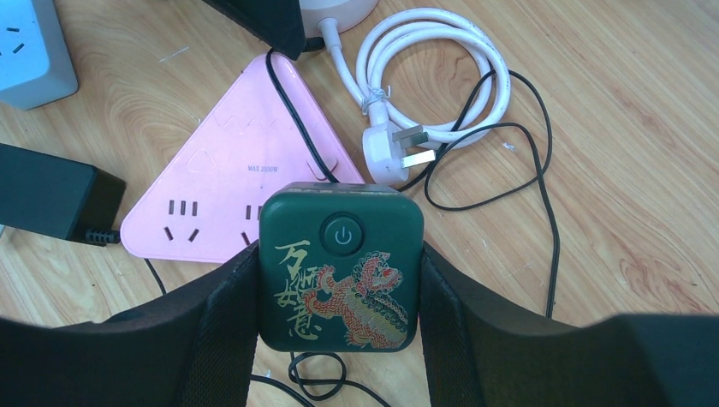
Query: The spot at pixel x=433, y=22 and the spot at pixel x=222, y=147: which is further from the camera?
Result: the spot at pixel x=433, y=22
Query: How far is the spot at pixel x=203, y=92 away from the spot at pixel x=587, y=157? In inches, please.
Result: roughly 10.3 inches
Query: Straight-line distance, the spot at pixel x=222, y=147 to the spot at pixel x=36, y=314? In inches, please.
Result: roughly 6.0 inches
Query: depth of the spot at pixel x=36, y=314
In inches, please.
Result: roughly 8.5 inches
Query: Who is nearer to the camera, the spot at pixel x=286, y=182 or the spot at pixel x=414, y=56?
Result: the spot at pixel x=286, y=182
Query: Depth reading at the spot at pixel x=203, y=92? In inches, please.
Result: roughly 9.7 inches
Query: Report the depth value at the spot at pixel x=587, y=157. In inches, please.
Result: roughly 9.6 inches
